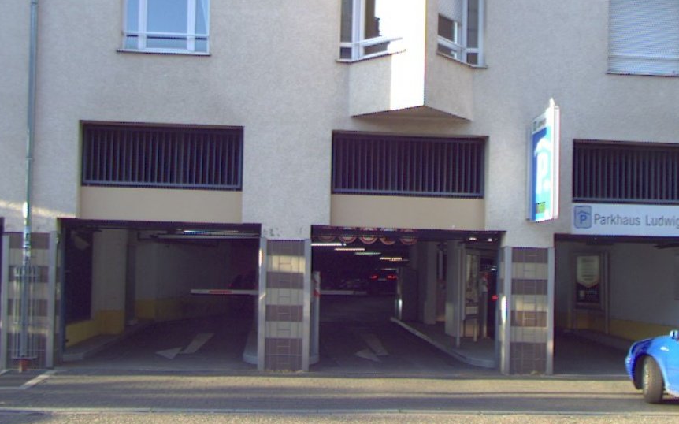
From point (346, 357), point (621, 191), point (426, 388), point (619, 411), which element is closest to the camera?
point (619, 411)

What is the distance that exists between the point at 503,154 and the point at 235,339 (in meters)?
6.87

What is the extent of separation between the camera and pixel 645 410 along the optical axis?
31.5 feet

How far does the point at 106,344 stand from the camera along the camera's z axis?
14488 mm

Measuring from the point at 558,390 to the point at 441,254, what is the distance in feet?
24.6

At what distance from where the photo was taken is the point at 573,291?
19.1 meters

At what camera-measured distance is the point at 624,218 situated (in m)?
13.1

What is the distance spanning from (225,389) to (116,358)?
131 inches

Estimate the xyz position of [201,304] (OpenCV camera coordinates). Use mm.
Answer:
(-4522, 2929, 25176)

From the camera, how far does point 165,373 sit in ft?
37.0

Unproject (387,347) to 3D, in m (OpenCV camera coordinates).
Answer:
(0.94, 2.57, 15.13)

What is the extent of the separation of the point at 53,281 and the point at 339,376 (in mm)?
4800

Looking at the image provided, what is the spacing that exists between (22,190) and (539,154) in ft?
26.2

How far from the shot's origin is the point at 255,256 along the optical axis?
12261 mm

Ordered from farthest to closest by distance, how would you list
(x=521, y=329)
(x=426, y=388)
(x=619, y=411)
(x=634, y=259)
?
(x=634, y=259)
(x=521, y=329)
(x=426, y=388)
(x=619, y=411)

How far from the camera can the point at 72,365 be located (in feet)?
39.0

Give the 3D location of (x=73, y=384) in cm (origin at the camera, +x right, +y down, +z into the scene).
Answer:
(-361, 224, 1035)

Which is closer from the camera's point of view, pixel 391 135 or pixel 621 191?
pixel 391 135

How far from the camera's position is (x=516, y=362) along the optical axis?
41.4 ft

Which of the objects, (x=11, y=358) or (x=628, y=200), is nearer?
(x=11, y=358)

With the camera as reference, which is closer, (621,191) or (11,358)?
(11,358)

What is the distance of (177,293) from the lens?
2337 cm

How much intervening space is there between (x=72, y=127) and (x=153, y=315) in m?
10.1
